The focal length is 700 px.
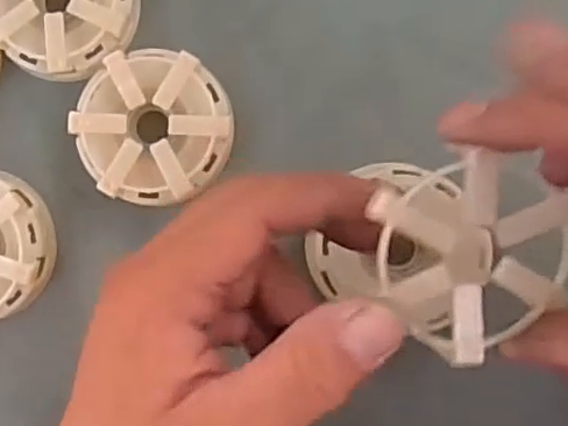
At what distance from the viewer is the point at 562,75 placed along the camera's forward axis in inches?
6.71

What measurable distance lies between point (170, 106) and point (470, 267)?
0.403 feet

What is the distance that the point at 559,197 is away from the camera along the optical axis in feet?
0.744

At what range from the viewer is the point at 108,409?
208 mm

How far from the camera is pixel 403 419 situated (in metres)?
0.331

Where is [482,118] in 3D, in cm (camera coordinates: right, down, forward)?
(5.2, -2.7, 21.1)

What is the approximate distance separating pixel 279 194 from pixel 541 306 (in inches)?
3.15

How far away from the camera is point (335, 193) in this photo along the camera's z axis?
0.762 ft

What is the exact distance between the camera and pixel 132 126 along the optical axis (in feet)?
0.898

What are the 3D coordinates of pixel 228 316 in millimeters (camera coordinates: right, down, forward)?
(-22, 37, 263)

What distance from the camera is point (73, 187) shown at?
0.307 meters

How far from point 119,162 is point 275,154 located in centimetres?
6.8

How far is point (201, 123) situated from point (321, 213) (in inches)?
2.80

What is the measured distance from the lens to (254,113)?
303 mm

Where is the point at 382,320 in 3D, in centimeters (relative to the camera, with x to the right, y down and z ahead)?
(2.3, 2.7, 19.8)

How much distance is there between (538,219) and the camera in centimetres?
22.8
